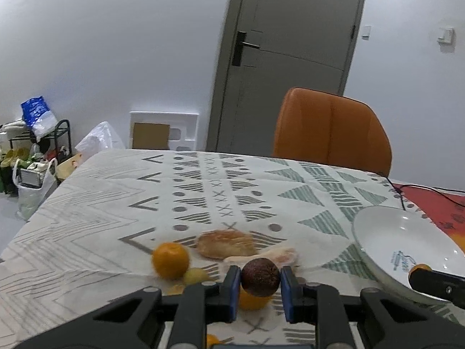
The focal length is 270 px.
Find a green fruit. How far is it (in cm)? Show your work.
Location: (196, 275)
Endpoints: (183, 278), (207, 272)
Apparent size = sqrt((207 - 183)**2 + (278 - 272)**2) = 25 px
True size ~ 2.3 cm
Depth = focal length * true size / apparent size = 270 * 2.3 / 25 = 24.8 cm
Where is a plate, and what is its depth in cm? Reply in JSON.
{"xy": [379, 245], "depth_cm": 35.9}
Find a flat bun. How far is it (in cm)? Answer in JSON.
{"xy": [225, 244], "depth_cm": 29.6}
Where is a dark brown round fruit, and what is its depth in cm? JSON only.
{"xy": [260, 277], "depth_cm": 13.4}
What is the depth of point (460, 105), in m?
0.81
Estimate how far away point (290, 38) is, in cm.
144.3
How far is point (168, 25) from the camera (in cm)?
125.3
